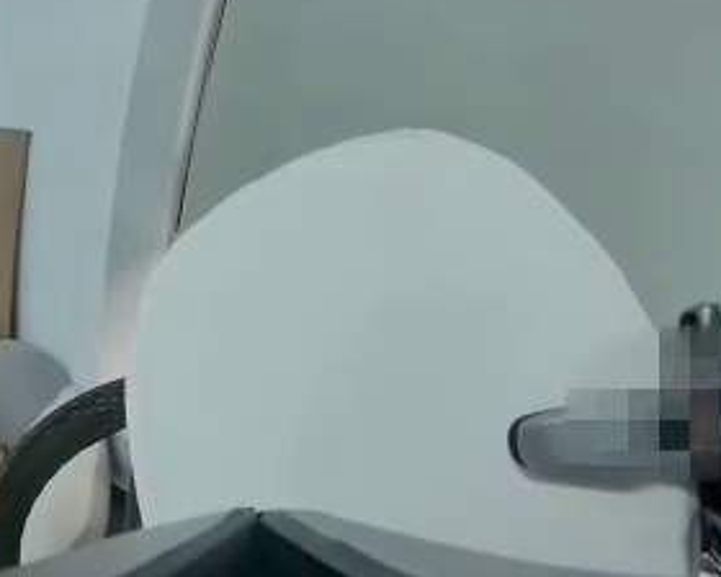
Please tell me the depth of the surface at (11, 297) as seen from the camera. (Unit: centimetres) approximately 79.9 centimetres
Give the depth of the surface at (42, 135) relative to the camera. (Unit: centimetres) approximately 72.0 centimetres
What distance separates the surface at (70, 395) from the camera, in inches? approximately 30.5 inches
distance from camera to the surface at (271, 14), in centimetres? approximately 80.1 centimetres
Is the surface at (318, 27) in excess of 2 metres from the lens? no
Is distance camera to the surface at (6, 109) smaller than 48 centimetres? no
